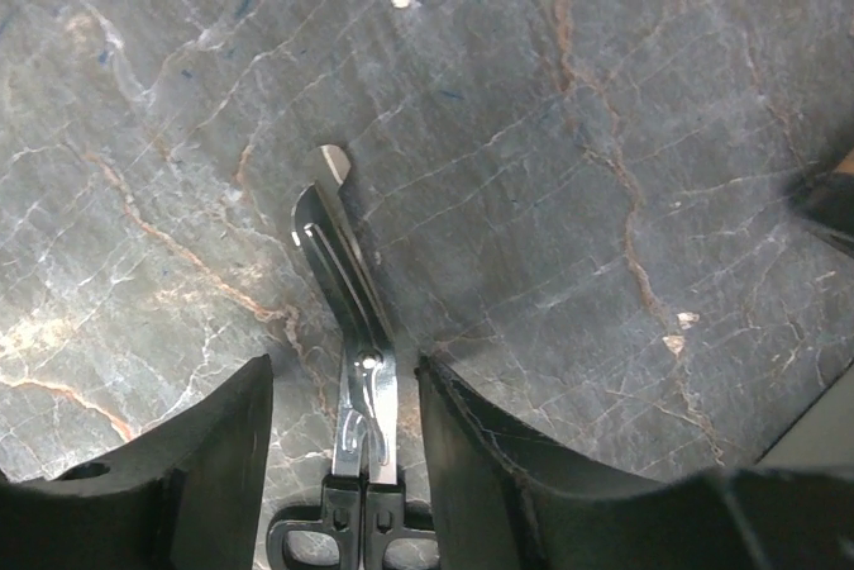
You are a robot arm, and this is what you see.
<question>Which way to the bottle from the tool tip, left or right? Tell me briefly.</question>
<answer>The answer is right.</answer>
